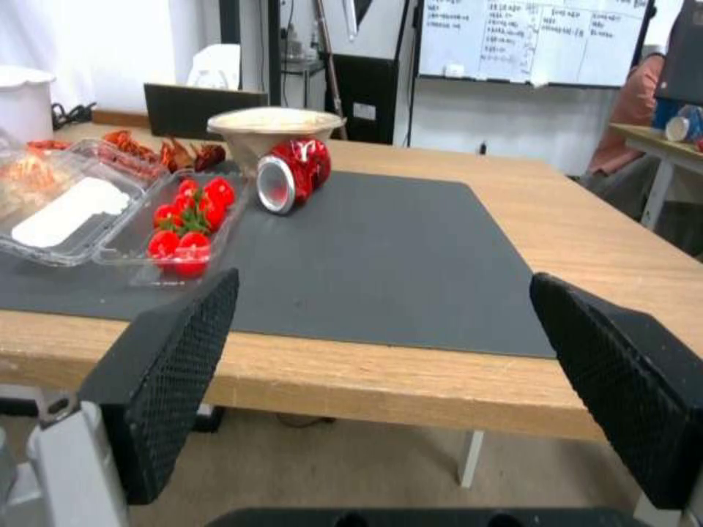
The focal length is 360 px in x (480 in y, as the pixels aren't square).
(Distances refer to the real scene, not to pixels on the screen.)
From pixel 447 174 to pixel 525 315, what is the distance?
392 millimetres

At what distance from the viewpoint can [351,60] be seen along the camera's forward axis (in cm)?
267.1

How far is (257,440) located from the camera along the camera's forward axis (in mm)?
1146

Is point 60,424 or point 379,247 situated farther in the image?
point 379,247

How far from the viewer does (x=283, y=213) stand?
1.510 feet

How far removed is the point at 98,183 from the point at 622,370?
0.48 meters

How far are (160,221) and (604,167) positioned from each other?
199.3 centimetres

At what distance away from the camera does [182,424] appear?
8.5cm

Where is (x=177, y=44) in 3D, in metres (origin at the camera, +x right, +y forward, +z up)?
(-0.395, 0.801, 0.374)

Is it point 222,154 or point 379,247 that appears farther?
point 222,154

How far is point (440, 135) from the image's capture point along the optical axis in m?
2.94

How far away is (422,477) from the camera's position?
1.10m

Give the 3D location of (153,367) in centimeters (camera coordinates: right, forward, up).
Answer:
(-4.1, 7.4, -1.6)

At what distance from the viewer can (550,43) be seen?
7.915ft

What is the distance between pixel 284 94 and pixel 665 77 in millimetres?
1458

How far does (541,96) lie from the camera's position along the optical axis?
110.72 inches

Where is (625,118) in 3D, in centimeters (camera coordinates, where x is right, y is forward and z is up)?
(126.4, 163.0, 50.8)

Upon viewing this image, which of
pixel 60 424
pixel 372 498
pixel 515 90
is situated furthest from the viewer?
pixel 515 90

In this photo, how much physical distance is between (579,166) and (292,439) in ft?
9.79

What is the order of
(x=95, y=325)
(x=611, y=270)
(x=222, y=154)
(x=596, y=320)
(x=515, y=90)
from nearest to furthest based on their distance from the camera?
1. (x=596, y=320)
2. (x=95, y=325)
3. (x=611, y=270)
4. (x=222, y=154)
5. (x=515, y=90)

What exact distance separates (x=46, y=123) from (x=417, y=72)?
2.31 m

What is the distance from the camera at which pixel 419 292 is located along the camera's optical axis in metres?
0.34

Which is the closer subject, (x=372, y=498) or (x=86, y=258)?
(x=86, y=258)
